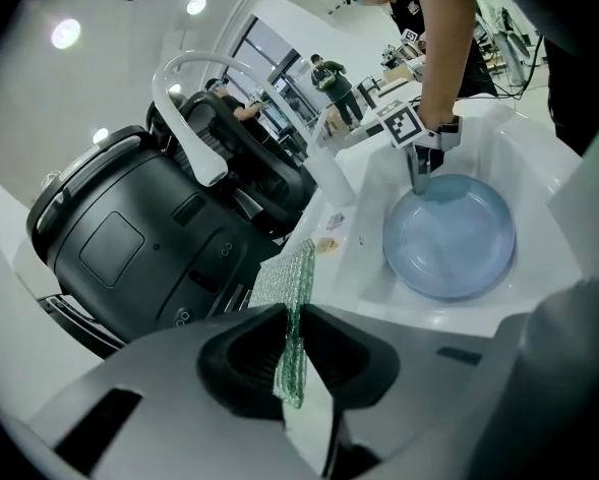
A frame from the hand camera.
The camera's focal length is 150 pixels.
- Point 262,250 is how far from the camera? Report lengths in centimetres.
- Depth: 54.2 cm.
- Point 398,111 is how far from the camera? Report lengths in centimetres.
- Depth: 18.7 cm.
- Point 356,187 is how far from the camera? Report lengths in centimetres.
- Depth: 30.9 cm.
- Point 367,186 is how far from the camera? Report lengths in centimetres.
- Depth: 31.2 cm.
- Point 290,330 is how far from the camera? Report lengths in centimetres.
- Depth: 10.4 cm.
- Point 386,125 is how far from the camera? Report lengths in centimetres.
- Depth: 21.4 cm.
